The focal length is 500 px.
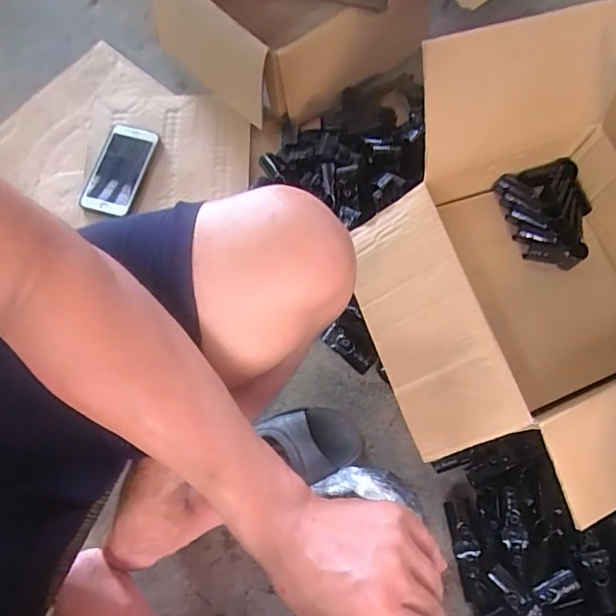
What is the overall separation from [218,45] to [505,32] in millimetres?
516

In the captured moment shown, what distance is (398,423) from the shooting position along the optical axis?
704 mm

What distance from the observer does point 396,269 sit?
0.611m

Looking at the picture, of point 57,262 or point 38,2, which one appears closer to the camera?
point 57,262

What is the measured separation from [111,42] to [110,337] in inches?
36.12

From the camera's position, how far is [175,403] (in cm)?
34.2

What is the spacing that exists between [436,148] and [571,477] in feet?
1.336

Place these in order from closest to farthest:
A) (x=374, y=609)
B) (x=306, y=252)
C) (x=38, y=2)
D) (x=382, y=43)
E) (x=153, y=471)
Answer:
(x=374, y=609) < (x=306, y=252) < (x=153, y=471) < (x=382, y=43) < (x=38, y=2)

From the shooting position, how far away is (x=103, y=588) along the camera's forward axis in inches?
21.72

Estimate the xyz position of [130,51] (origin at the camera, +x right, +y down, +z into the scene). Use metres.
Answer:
(-0.319, -0.461, 1.035)

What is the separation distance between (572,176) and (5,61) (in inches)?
41.86

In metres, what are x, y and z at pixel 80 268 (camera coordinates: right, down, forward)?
(-0.143, -0.023, 0.341)

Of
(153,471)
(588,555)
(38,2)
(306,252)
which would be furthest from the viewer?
(38,2)

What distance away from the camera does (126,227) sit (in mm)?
450

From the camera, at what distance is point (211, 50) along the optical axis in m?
0.942

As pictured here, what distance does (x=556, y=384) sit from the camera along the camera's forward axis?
62.9cm

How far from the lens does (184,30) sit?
0.968 metres

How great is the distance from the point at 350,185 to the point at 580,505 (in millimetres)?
534

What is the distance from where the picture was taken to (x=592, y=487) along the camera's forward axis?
1.682 feet

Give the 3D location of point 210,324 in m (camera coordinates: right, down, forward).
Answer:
(-0.072, 0.014, 0.391)

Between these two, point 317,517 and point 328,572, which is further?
point 317,517

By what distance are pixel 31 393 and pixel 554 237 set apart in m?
0.641
